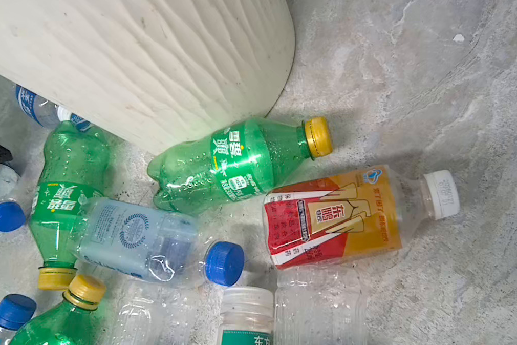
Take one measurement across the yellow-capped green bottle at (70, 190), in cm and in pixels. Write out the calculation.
Physical size ≈ 15.4 cm
Edges: (52, 289), (82, 131)
Size in pixels = √((82 - 52)² + (289 - 131)²) = 161 px
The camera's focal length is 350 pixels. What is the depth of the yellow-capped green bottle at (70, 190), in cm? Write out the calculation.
Depth = focal length × physical size / size in pixels = 350 × 15.4 / 161 = 33.5 cm
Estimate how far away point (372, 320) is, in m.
0.26
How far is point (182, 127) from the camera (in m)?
0.30
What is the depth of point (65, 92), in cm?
24.0
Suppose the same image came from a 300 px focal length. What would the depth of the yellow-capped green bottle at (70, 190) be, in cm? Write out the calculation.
Depth = focal length × physical size / size in pixels = 300 × 15.4 / 161 = 28.7 cm
